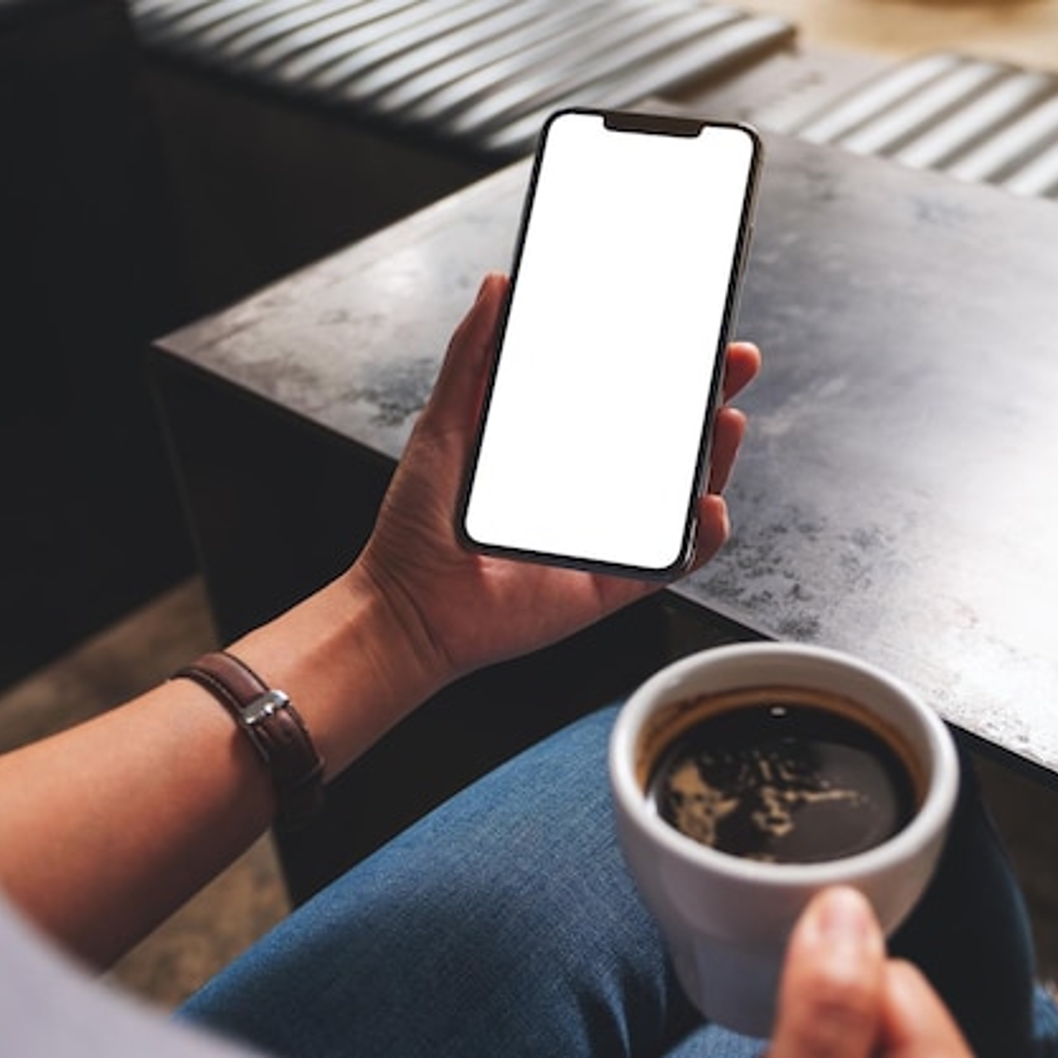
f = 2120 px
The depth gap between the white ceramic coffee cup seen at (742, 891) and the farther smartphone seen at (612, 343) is 198 mm.
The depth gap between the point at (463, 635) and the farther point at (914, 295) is 129 mm.
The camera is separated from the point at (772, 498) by 701 mm.
